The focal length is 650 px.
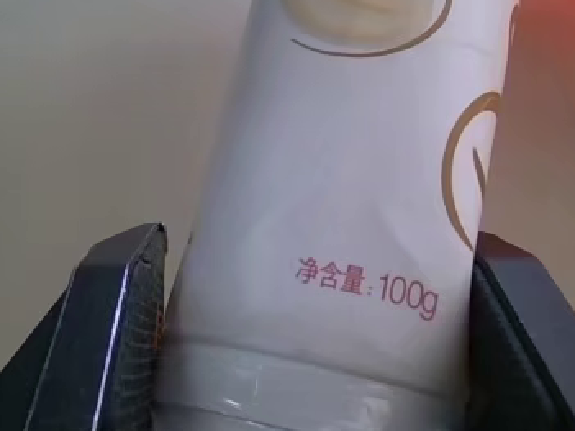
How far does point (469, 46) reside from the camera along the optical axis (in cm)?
9.0

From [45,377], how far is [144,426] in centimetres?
1.5

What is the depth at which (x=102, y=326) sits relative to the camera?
0.070 meters

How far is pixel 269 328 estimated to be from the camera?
7.5cm

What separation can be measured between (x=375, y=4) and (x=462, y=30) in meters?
0.012

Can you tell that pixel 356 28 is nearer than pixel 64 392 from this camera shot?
No

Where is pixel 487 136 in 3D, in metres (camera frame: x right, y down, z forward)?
(0.027, -0.011, 0.090)

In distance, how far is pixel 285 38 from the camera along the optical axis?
0.299 ft

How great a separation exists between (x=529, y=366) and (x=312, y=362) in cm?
2.2

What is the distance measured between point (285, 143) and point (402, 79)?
1.7cm

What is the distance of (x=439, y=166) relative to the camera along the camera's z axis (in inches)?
3.26

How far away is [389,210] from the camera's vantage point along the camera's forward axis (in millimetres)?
79

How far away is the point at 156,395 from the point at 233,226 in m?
0.023

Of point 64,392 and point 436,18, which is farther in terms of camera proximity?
point 436,18

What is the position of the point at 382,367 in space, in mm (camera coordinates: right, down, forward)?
(10, 17, 73)

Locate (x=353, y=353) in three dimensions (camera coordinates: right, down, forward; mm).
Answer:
(7, 15, 73)

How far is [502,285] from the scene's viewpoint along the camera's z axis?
3.04 inches

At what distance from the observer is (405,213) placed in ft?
0.260

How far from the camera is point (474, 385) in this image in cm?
7.7

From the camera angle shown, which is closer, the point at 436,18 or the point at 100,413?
the point at 100,413

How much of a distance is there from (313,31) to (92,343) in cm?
5.1
